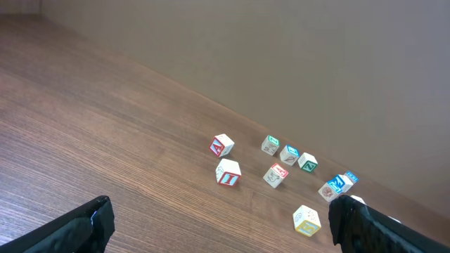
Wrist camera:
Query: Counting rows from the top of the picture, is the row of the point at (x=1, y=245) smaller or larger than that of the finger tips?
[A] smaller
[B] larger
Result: B
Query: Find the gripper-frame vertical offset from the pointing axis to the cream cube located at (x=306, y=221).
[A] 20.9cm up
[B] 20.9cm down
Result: B
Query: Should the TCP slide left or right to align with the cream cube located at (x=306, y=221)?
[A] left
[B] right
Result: B
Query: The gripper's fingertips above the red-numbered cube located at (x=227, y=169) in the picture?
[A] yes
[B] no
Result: B
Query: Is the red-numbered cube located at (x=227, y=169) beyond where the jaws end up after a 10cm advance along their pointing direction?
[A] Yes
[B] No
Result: A
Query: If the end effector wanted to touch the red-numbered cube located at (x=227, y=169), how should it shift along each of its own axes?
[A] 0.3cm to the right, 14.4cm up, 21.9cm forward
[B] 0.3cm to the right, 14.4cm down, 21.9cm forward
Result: B
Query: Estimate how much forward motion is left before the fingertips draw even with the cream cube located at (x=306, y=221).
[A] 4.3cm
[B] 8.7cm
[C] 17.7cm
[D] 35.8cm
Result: C
